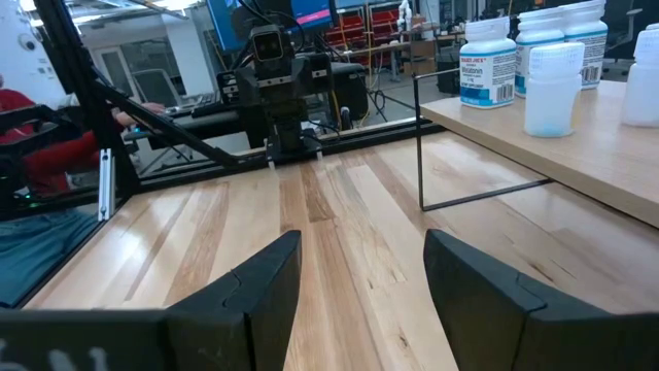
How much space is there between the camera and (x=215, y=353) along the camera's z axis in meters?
0.045

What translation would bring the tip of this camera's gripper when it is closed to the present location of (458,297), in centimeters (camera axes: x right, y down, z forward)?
(2.1, 0.8, -2.6)

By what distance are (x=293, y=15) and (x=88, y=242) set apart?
88.6cm

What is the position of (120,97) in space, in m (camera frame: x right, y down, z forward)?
(-0.426, -0.185, 0.671)

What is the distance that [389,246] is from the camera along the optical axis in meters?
0.406

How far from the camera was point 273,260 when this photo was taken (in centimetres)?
8.1

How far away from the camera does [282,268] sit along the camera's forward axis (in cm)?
7.8

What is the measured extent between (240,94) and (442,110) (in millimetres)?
325

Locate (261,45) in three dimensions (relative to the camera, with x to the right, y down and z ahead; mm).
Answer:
(-116, -233, 544)

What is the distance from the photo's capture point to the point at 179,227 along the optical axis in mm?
551

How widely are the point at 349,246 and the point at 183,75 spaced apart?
179.16 inches

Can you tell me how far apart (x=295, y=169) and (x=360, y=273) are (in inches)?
15.58

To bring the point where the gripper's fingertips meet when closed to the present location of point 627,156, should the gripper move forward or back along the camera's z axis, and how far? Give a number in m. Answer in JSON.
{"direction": "forward", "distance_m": 0.087}

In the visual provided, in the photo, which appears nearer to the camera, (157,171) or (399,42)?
(157,171)

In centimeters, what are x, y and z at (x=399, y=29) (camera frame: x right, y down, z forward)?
(82.4, -197.2, 412.0)

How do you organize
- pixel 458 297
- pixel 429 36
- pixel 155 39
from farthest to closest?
pixel 429 36 → pixel 155 39 → pixel 458 297

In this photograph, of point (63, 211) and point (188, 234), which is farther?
point (63, 211)

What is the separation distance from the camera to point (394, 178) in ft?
1.928

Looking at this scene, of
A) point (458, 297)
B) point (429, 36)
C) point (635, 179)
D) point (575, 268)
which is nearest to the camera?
point (458, 297)

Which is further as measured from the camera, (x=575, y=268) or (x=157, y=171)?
(x=157, y=171)

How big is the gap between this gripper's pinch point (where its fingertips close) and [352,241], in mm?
323

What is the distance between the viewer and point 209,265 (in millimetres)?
430

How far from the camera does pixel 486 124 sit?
30.0 centimetres

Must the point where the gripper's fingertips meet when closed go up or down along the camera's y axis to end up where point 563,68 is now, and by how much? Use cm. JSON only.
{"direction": "up", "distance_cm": 10.0}

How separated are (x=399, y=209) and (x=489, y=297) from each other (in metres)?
0.422

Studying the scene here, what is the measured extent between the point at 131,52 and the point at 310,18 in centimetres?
399.2

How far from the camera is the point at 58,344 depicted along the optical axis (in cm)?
3.6
